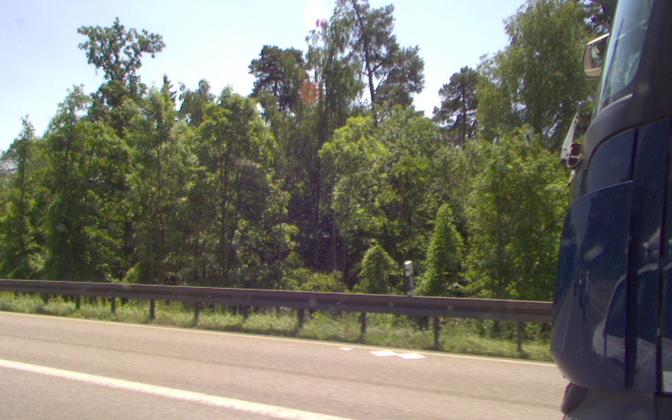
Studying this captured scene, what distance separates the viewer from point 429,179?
96.3ft

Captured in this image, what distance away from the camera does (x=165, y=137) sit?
23.9 metres

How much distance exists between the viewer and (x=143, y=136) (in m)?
24.8

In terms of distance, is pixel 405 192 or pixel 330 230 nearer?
pixel 405 192

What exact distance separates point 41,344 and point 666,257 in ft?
30.8

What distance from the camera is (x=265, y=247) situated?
2769cm

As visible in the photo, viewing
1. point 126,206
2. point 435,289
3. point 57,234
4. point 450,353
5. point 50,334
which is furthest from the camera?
point 126,206

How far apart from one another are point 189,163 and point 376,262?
33.2ft

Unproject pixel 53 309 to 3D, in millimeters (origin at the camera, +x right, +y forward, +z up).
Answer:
(-7204, 13325, -2420)

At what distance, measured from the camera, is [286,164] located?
1327 inches

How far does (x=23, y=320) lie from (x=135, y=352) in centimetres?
527

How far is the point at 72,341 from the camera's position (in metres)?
9.04

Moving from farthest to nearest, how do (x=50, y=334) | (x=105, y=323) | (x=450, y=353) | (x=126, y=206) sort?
(x=126, y=206), (x=105, y=323), (x=50, y=334), (x=450, y=353)

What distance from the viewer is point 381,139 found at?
29005 mm

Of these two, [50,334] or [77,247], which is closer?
[50,334]

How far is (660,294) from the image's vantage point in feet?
4.70

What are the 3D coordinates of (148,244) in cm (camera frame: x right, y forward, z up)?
(-1090, 3103, -192)

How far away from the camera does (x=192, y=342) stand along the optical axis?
9084 mm

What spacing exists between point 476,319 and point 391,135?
21.6 metres

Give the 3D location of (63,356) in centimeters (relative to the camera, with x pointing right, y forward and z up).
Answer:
(-401, 766, -206)

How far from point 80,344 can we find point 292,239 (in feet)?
73.1

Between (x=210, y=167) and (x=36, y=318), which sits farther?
(x=210, y=167)

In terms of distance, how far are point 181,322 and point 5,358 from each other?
14.5 ft
